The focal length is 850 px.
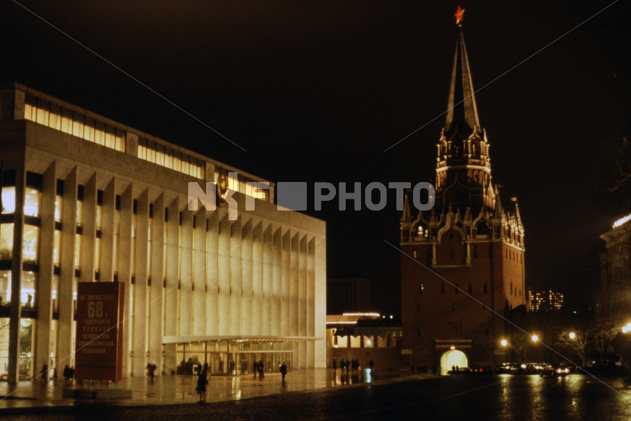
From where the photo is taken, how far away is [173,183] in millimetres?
64354

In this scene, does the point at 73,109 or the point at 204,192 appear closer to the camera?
the point at 73,109

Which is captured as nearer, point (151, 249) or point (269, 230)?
point (151, 249)

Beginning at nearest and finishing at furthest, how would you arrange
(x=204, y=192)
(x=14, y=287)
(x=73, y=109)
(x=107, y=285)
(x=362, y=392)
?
1. (x=107, y=285)
2. (x=362, y=392)
3. (x=14, y=287)
4. (x=73, y=109)
5. (x=204, y=192)

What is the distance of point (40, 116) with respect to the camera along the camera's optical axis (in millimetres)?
54500

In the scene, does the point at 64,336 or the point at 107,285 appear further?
the point at 64,336

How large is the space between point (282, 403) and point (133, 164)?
32.9 meters

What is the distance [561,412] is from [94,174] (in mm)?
37882

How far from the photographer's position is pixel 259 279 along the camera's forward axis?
250ft

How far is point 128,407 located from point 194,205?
38.5 meters

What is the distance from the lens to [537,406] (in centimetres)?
2863

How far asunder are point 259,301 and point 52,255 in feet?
92.3

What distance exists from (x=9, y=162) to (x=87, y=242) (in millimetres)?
7475

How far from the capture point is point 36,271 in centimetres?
5059

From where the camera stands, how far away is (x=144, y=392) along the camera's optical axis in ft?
123

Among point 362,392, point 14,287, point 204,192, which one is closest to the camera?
point 362,392

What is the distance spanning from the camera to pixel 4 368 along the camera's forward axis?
160 feet

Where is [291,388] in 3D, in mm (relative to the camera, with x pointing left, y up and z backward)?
(1152, -8687, -41521)

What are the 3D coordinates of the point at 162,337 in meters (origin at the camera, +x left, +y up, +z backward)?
(10.99, -9.07, -60.90)

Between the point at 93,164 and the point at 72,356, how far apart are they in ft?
40.8

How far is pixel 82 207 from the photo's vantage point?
55.2m

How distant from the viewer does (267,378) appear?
55730mm

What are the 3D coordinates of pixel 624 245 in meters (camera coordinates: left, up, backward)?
(-13.25, -1.50, -36.46)
